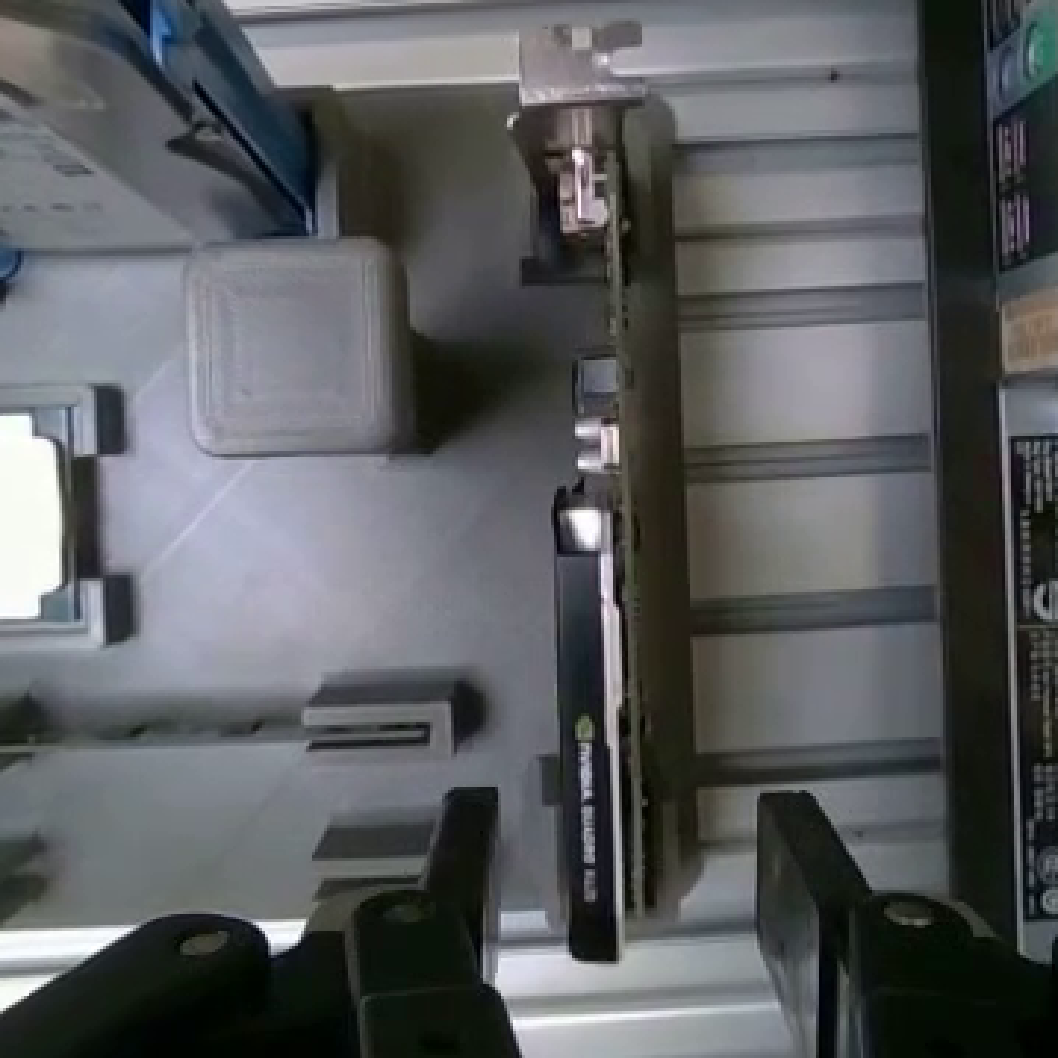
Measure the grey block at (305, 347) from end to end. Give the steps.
Physical size ≈ 2.9 cm
Edges: (190, 352), (408, 344)
Apparent size = √((408 − 190)² + (352 − 344)²) = 218 px
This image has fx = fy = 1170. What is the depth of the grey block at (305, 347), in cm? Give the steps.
Distance from the camera = focal length × physical size / apparent size = 1170 × 2.9 / 218 = 15.6 cm
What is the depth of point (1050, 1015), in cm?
10.5
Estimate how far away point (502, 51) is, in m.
0.299
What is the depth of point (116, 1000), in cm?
9.3
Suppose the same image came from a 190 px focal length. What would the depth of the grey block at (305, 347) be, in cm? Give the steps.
Distance from the camera = focal length × physical size / apparent size = 190 × 2.9 / 218 = 2.5 cm
